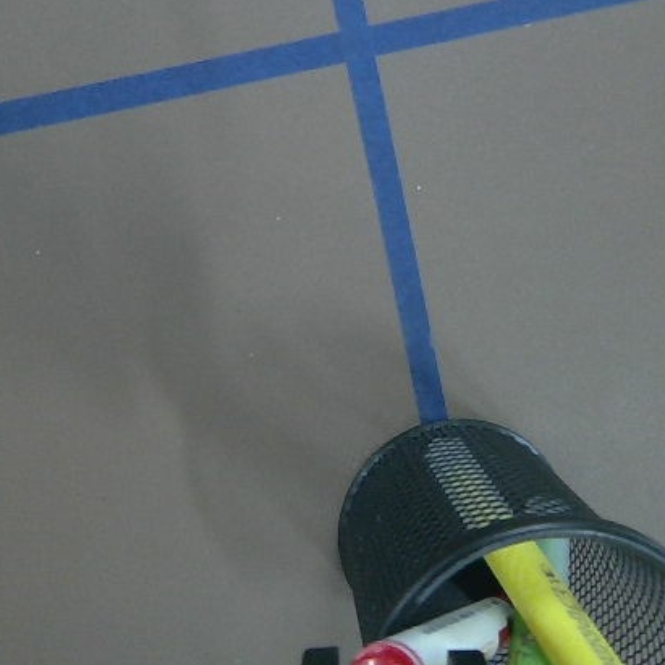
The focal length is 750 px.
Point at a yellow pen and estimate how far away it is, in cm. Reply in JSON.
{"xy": [552, 604], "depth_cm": 19.8}
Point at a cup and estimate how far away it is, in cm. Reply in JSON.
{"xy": [471, 512], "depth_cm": 20.0}
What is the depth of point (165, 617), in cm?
26.5
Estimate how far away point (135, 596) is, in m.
0.26
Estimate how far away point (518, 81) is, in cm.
25.4
